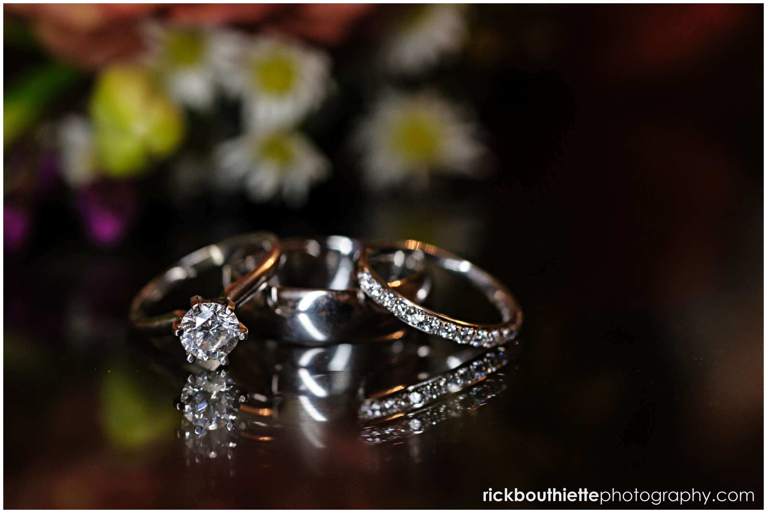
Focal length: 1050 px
Q: Tell me how long the pave diamond band near (437, 318) is, end to end. Measure in inches.
A: 0.8 in
Q: the white daisy near (416, 140), width
A. 0.2 in
B. 0.4 in
C. 0.1 in
D. 0.8 in
A: D
Q: please estimate depth for the white daisy near (416, 140)
A. 3.3 in
B. 7.1 in
A: B
Q: Compute the depth of the pave diamond band near (437, 318) in camera coordinates.
A. 4.6 in
B. 2.8 in
A: A
